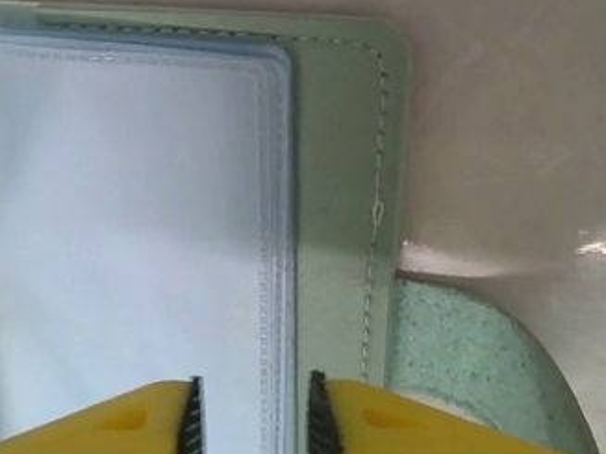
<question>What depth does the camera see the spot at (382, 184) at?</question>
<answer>approximately 4.4 inches</answer>
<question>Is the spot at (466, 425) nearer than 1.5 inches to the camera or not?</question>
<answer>no</answer>
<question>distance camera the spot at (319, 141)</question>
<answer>approximately 4.4 inches</answer>
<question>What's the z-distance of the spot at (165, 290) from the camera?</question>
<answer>approximately 5.2 inches</answer>
